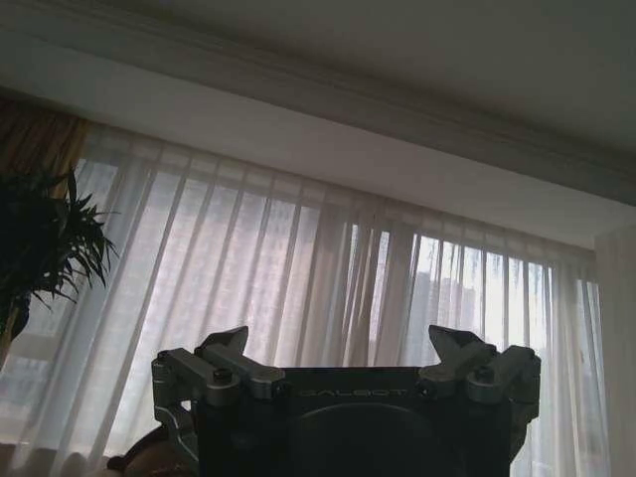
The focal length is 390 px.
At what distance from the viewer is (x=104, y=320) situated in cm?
223.0

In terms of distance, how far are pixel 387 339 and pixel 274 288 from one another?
80.9 cm

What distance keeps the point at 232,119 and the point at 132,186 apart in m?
0.899

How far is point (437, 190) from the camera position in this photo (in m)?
2.399

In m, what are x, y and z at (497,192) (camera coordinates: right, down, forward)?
(1.031, -0.298, 2.273)

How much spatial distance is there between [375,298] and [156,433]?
1536 mm

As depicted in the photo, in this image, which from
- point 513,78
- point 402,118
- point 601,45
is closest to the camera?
point 601,45

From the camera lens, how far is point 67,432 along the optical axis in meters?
2.040

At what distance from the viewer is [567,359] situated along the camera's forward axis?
281.5cm

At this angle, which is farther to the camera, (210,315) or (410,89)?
(210,315)

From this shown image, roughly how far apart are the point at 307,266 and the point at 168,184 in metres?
1.048

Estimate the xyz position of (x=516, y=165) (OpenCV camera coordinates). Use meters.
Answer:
(1.018, -0.405, 2.025)

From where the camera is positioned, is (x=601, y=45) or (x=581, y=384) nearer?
(x=601, y=45)

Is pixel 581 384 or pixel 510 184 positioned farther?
pixel 581 384

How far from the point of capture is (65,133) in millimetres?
2332

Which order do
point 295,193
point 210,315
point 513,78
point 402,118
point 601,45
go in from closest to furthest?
1. point 601,45
2. point 513,78
3. point 402,118
4. point 210,315
5. point 295,193

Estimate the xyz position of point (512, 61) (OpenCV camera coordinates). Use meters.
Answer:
(0.809, -0.768, 1.638)

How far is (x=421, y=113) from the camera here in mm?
1954

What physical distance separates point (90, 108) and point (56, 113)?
32.5cm

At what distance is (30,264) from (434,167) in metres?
1.932

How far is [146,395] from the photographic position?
2.084 m

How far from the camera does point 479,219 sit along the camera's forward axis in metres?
2.717

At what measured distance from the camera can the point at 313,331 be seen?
2.467 metres
